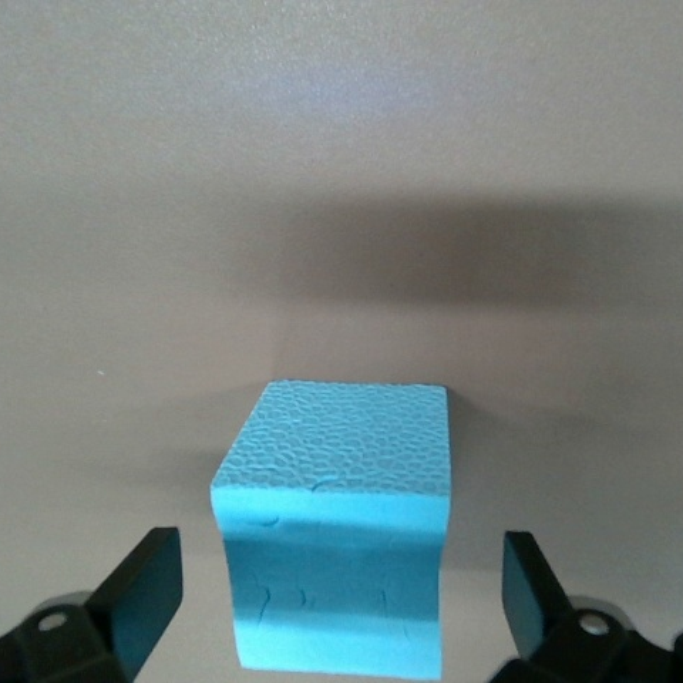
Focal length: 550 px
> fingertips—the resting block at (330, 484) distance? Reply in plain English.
The gap from the gripper tips to the resting block at (330, 484) is around 34 millimetres.
